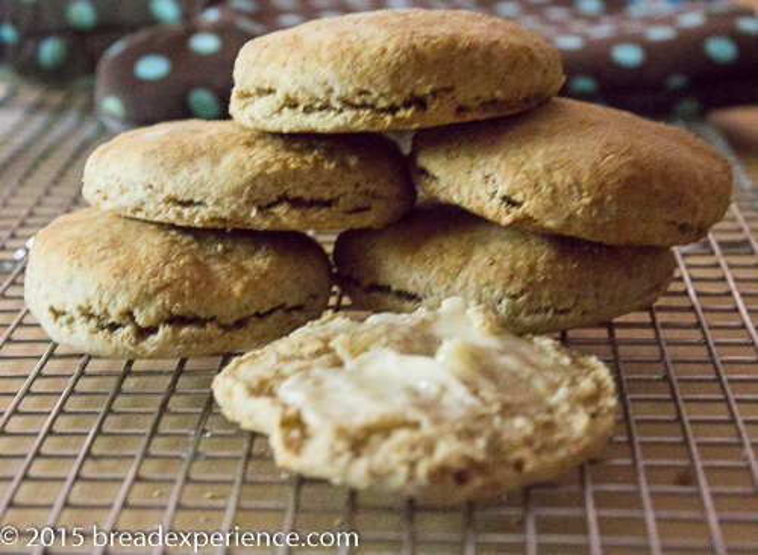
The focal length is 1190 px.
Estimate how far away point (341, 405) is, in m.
0.212
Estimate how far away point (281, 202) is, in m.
0.252
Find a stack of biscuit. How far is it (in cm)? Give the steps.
Position in the image: (469, 240)
Edges: (32, 258), (723, 210)
Apparent span = √((723 - 32)² + (258 - 210)²) = 693 px
Physical span ≈ 14.6 cm
Distance = focal length · physical span / apparent span = 1190 · 14.6 / 693 = 25.1 cm
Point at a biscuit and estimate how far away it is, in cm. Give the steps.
Position in the image: (423, 402)
Edges: (214, 393), (614, 411)
Apparent span = √((614 - 214)² + (411 - 393)²) = 400 px
Physical span ≈ 7.2 cm
Distance = focal length · physical span / apparent span = 1190 · 7.2 / 400 = 21.4 cm
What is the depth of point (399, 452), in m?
0.201
